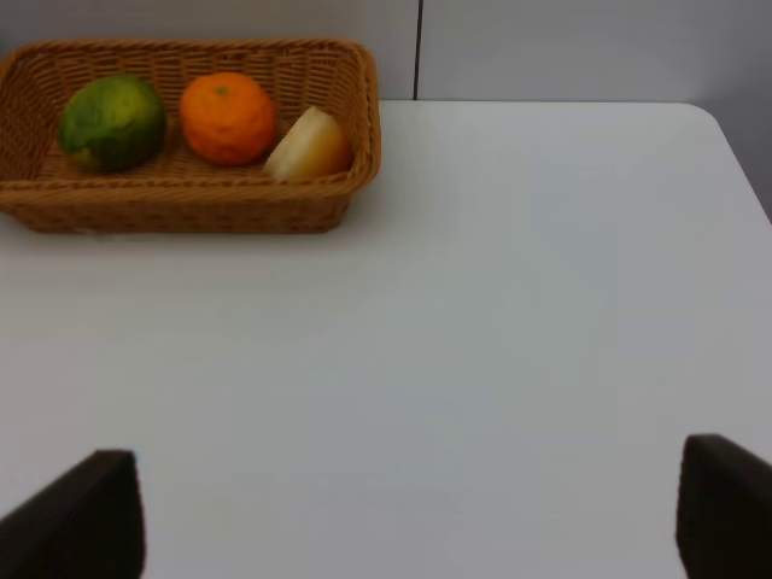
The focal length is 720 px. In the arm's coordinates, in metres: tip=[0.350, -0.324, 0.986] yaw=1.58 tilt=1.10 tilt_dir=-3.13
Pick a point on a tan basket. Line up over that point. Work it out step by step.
Tan basket: at (182, 205)
Going straight down, the gripper lands: below the image
Gap right in the image ≈ -0.142 m
Gap up in the image ≈ 0.315 m
Image right, in the arm's axes = (cos(yaw), sin(yaw)) = (cos(1.58), sin(1.58)) = (-0.009, 1.000)
Image up, in the arm's axes = (-sin(yaw), cos(yaw)) = (-1.000, -0.009)
Move = gap right × image right + gap up × image up = -0.142 × (-0.009, 1.000) + 0.315 × (-1.000, -0.009) = (-0.314, -0.145) m
New position = tip + move = (0.350, -0.324) + (-0.314, -0.145) = (0.036, -0.469) m
Distance to move = √((-0.314)² + (-0.145)²) = 0.346 m
Lined up before the move (within 0.02 m)? 0.346 ≥ 0.02, so no
